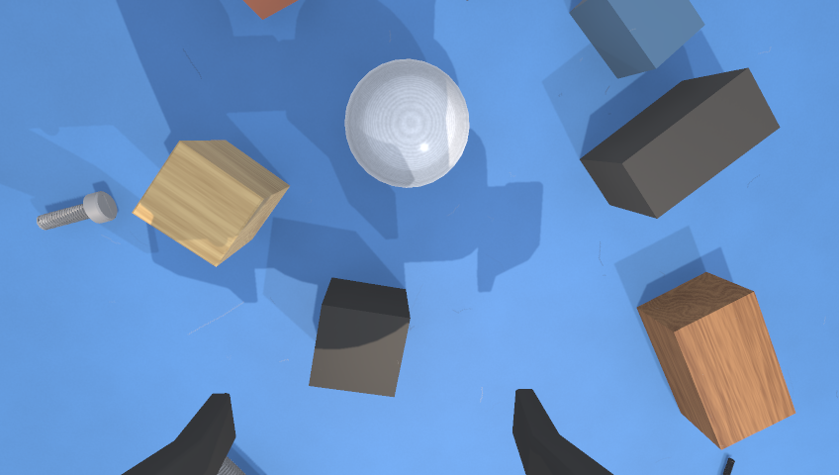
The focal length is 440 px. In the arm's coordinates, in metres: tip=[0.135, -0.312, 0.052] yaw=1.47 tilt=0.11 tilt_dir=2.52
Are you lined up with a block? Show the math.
Block: at (360, 337)
Going straight down, the gripper lands at: (376, 367)
Offset right in the picture ≈ -0.005 m
Offset up in the picture ≈ 0.012 m
Picture right, in the arm's axes = (cos(yaw), sin(yaw)) = (cos(1.47), sin(1.47)) = (0.101, 0.995)
Picture up, in the arm's axes = (-sin(yaw), cos(yaw)) = (-0.995, 0.101)
Move = offset right · picture right + offset up · picture up = -0.005 · (0.101, 0.995) + 0.012 · (-0.995, 0.101) = (-0.012, -0.004) m
New position = tip + move = (0.135, -0.312) + (-0.012, -0.004) = (0.123, -0.316) m
Length of the move = √((-0.012)² + (-0.004)²) = 0.013 m
Lined up (within 0.02 m)? 0.013 < 0.02, so yes
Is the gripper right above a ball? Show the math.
Ball: at (407, 123)
Going straight down, the gripper lands at: (376, 367)
Offset right in the picture ≈ 0.011 m
Offset up in the picture ≈ 0.086 m
Picture right, in the arm's axes = (cos(yaw), sin(yaw)) = (cos(1.47), sin(1.47)) = (0.101, 0.995)
Picture up, in the arm's axes = (-sin(yaw), cos(yaw)) = (-0.995, 0.101)
Move = offset right · picture right + offset up · picture up = 0.011 · (0.101, 0.995) + 0.086 · (-0.995, 0.101) = (-0.084, 0.020) m
New position = tip + move = (0.135, -0.312) + (-0.084, 0.020) = (0.051, -0.292) m
Length of the move = √((-0.084)² + 0.020²) = 0.086 m
Lined up (within 0.02 m)? 0.086 ≥ 0.02, so no
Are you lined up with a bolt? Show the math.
Bolt: at (91, 208)
Going straight down, the gripper lands at: (376, 367)
Offset right in the picture ≈ -0.102 m
Offset up in the picture ≈ 0.057 m
Picture right, in the arm's axes = (cos(yaw), sin(yaw)) = (cos(1.47), sin(1.47)) = (0.101, 0.995)
Picture up, in the arm's axes = (-sin(yaw), cos(yaw)) = (-0.995, 0.101)
Move = offset right · picture right + offset up · picture up = -0.102 · (0.101, 0.995) + 0.057 · (-0.995, 0.101) = (-0.067, -0.096) m
New position = tip + move = (0.135, -0.312) + (-0.067, -0.096) = (0.068, -0.408) m
Length of the move = √((-0.067)² + (-0.096)²) = 0.117 m
Lined up (within 0.02 m)? 0.117 ≥ 0.02, so no
